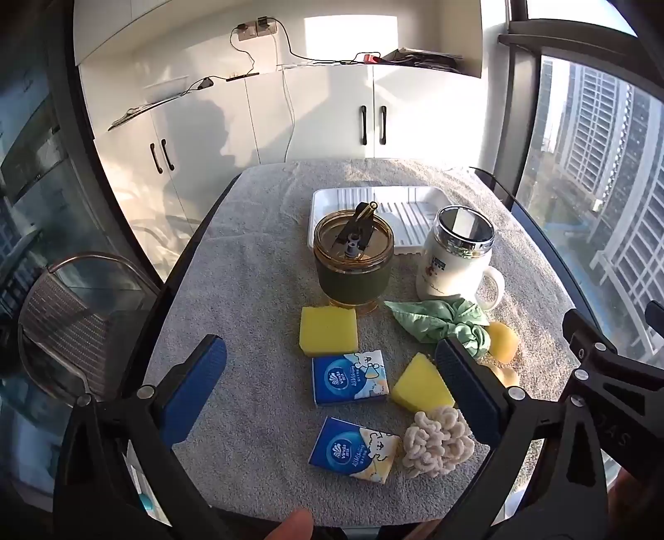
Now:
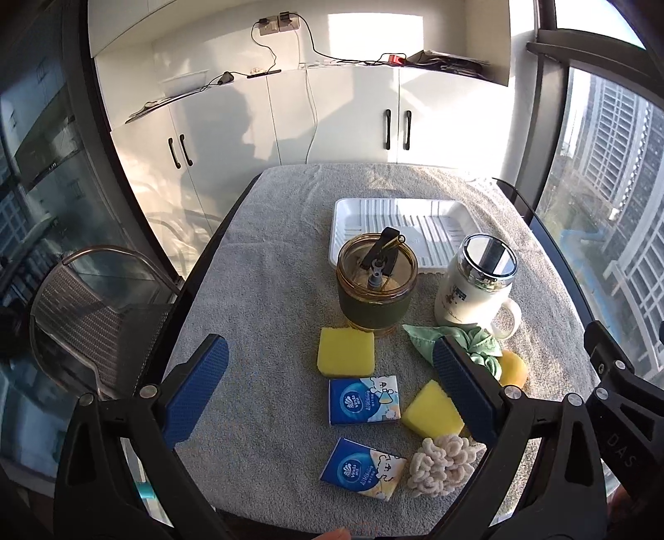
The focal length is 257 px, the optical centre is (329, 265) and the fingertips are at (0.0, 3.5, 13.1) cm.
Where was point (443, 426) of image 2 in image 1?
[435, 400]
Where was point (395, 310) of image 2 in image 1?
[374, 282]
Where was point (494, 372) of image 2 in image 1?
[483, 342]
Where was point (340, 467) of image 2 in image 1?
[329, 448]
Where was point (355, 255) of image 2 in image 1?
[333, 232]
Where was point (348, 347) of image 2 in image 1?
[330, 325]
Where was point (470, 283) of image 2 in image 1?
[448, 251]
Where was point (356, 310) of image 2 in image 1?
[335, 284]
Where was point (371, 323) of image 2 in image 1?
[351, 298]
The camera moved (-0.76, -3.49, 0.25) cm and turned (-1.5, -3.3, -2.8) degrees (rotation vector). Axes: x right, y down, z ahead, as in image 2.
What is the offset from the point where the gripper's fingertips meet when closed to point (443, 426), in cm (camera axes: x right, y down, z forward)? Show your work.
Match in image 1: (435, 400)
Lens distortion: too large to triangulate
Depth ≈ 20.9 cm
Right of the camera ≈ 11.8 cm
Down from the camera ≈ 16.7 cm
Offset = (right, down, depth) - fingertips = (11.8, 16.7, 20.9) - (0.0, 3.5, 13.1) = (11.8, 13.2, 7.8) cm
Between the fingers? no
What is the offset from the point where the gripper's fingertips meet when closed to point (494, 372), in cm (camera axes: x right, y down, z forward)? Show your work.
Match in image 1: (483, 342)
Lens distortion: too large to triangulate
Depth ≈ 22.3 cm
Right of the camera ≈ 18.2 cm
Down from the camera ≈ 11.8 cm
Offset = (right, down, depth) - fingertips = (18.2, 11.8, 22.3) - (0.0, 3.5, 13.1) = (18.2, 8.3, 9.2) cm
Between the fingers? no
